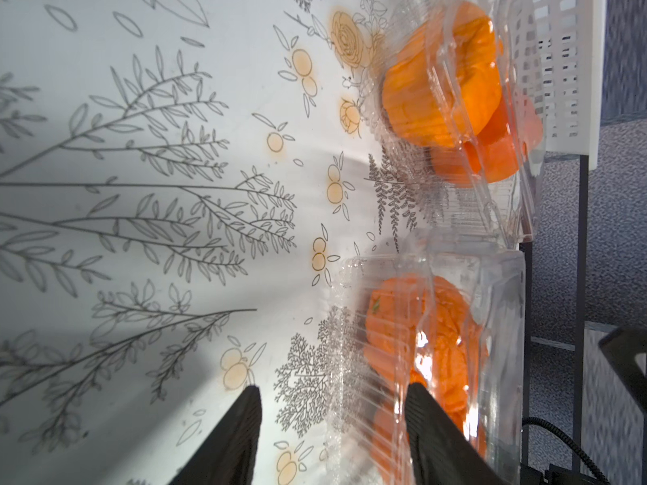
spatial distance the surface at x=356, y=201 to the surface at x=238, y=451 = 124 mm
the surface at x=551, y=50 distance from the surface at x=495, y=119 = 78 mm
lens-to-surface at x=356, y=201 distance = 163 mm
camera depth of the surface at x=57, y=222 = 74 mm
